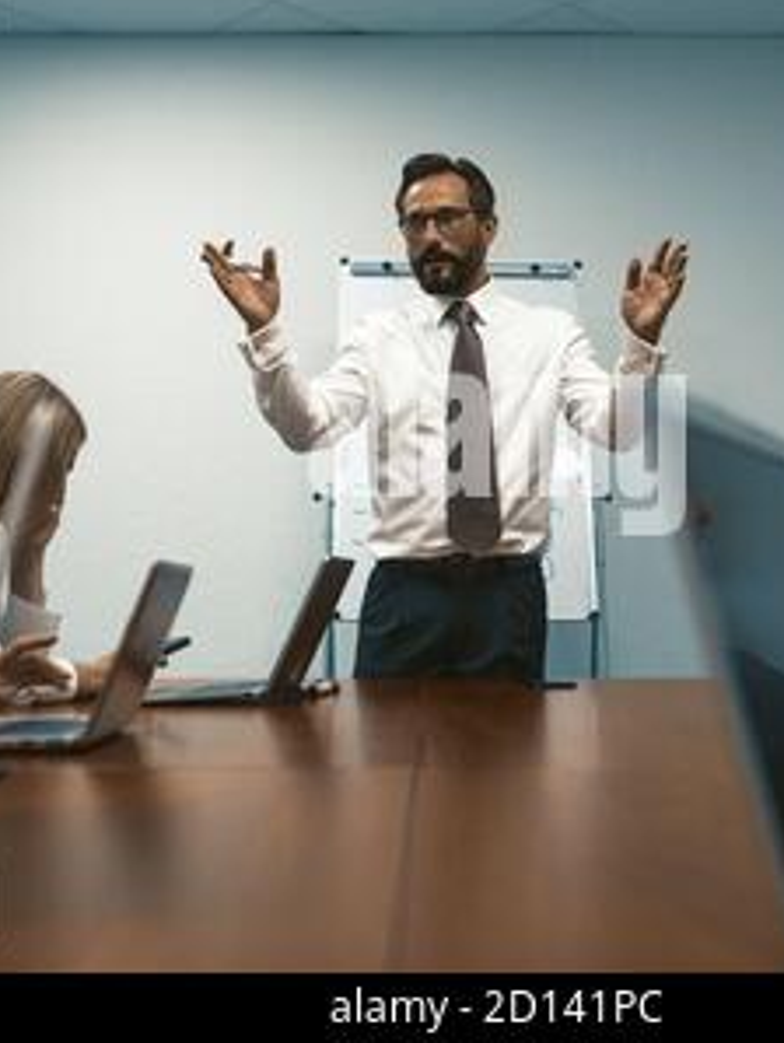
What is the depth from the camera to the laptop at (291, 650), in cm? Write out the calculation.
Edges: (148, 706), (350, 560)
Actual size parallel to the image plane ≈ 36.1 cm
Size in pixels = sqrt((350 - 148)^2 + (706 - 560)^2) = 249 px
Focal length ≈ 1170 px
Depth = focal length * actual size / size in pixels = 1170 * 36.1 / 249 = 169.6 cm
